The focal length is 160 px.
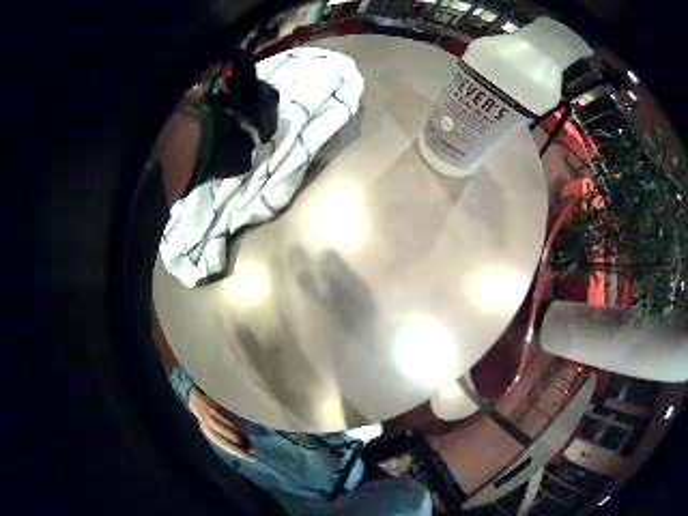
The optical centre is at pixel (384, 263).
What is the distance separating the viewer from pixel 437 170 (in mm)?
170

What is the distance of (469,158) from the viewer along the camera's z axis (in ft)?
0.37
